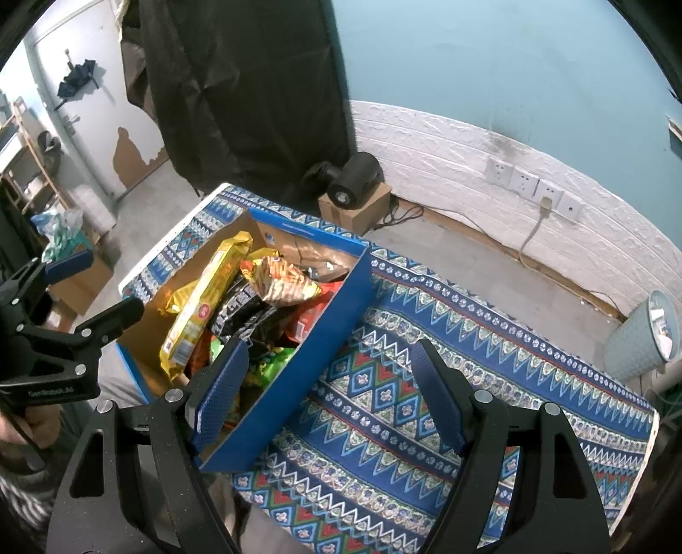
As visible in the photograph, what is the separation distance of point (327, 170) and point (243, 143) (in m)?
0.336

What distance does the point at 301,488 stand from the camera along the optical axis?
23.4cm

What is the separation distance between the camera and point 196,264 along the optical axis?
1.176 feet

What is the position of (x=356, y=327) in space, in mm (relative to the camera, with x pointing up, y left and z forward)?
(-72, -36, 360)

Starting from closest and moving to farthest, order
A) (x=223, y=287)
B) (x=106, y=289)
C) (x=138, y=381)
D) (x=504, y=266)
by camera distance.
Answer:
(x=138, y=381), (x=223, y=287), (x=504, y=266), (x=106, y=289)

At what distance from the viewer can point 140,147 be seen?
5.597 ft

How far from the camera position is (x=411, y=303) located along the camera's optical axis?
347 millimetres

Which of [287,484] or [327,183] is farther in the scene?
[327,183]

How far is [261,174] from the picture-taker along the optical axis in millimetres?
710

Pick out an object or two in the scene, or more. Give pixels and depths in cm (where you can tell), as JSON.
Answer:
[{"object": "patterned tablecloth", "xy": [455, 332], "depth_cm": 32.4}, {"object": "small carton", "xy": [363, 214], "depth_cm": 89.5}, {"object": "pale bin", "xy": [644, 337]}]

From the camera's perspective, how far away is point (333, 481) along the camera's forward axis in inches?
9.46

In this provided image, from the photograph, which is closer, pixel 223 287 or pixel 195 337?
pixel 195 337

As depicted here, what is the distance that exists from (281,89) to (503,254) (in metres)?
0.895

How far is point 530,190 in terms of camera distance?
583 millimetres

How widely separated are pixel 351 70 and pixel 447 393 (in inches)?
36.76

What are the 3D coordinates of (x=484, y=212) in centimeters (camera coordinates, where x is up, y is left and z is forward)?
(21.8, -52.4, 76.7)

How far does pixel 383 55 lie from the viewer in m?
0.567

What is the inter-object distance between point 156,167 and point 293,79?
2.100m
